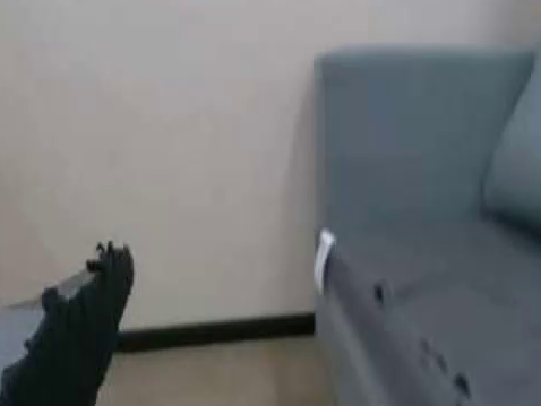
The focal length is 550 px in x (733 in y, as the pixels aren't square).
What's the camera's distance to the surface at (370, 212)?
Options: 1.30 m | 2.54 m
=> 1.30 m
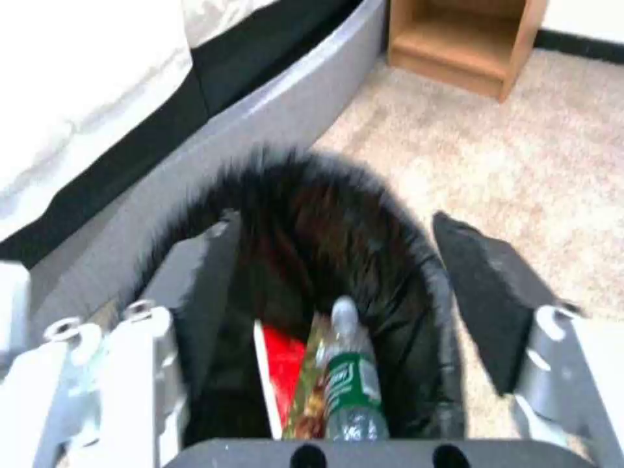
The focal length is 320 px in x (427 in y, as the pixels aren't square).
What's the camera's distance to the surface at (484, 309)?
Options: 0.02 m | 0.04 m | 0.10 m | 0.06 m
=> 0.10 m
